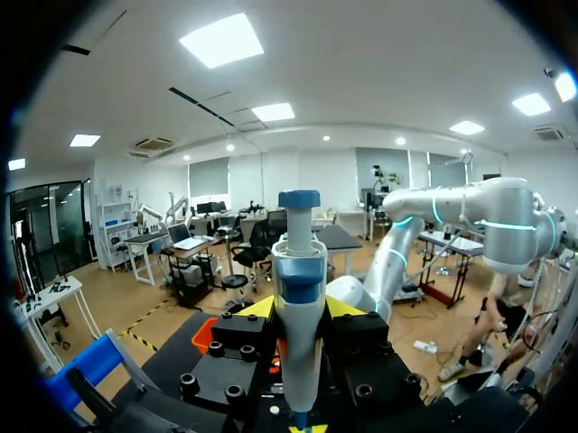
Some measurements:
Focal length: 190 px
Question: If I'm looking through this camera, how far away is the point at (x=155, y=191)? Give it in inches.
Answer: I'd say 169.5 in.

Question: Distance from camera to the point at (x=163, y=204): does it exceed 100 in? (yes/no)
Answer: yes

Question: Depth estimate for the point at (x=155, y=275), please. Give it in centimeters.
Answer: That's 271.6 cm.

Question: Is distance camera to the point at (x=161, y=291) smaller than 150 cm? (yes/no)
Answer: no

